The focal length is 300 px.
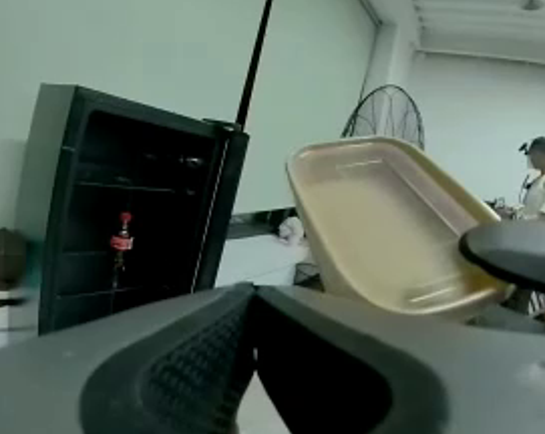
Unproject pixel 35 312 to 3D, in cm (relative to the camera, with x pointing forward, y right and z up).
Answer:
(51.6, -46.2, -21.8)

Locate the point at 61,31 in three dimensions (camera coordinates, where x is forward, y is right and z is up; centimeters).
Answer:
(71.7, -69.0, 57.4)

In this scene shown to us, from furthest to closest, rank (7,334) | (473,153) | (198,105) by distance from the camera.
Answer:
(473,153), (198,105), (7,334)

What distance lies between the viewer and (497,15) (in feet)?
8.361

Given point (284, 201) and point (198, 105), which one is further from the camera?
point (284, 201)

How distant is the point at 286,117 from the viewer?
6.122 feet

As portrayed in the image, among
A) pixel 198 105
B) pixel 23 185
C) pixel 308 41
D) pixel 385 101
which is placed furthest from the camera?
pixel 385 101

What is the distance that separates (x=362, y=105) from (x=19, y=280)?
3.056m

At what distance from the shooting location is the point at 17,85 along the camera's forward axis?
675mm

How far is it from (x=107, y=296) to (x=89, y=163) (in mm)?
411

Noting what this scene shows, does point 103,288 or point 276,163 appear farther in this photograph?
point 276,163

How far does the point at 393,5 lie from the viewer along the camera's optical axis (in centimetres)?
252.0

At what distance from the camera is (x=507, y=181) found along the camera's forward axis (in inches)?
135.88

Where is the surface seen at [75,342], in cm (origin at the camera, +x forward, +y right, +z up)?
(7.1, -5.0, -3.6)

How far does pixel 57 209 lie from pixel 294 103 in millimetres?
1711

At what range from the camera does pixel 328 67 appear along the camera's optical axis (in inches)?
85.51

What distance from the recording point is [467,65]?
3.456 meters

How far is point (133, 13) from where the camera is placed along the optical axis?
884 millimetres

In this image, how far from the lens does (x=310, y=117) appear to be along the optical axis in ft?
7.013

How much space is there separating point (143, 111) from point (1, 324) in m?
0.842

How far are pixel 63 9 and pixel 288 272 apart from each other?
6.295 feet

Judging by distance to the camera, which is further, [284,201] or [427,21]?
[427,21]

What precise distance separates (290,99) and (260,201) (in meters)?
0.694
